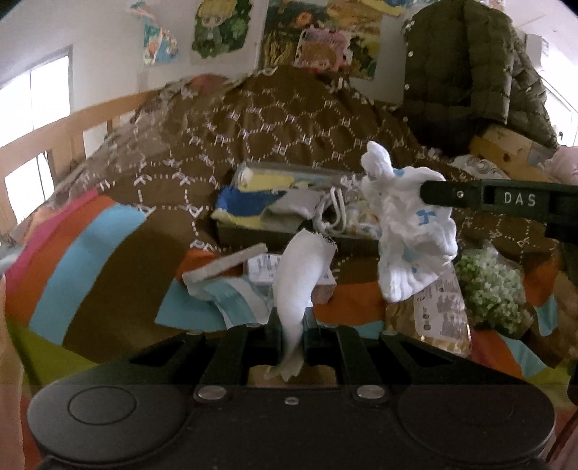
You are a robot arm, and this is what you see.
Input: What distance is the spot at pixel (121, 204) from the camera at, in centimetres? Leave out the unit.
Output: 30.3
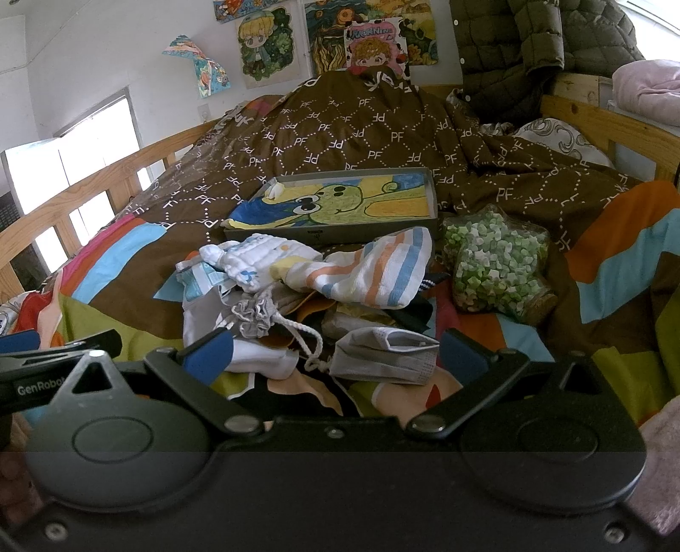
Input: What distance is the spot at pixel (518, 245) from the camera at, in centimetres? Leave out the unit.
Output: 34.0
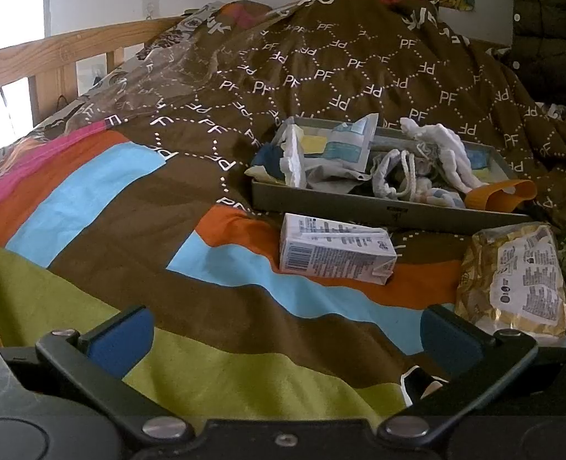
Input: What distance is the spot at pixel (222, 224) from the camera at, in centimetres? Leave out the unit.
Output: 42.9
